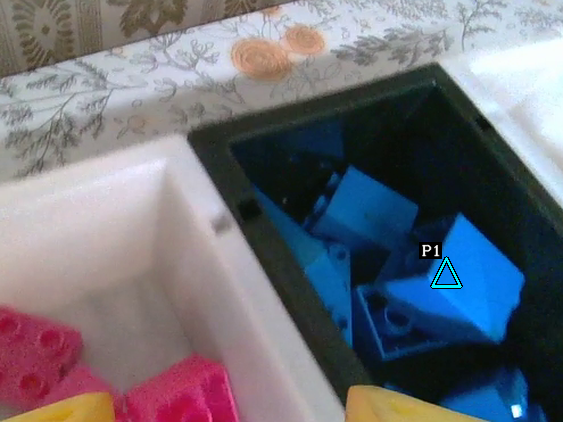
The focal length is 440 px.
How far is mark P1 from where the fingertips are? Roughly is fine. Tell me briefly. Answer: It's 0.11 m.
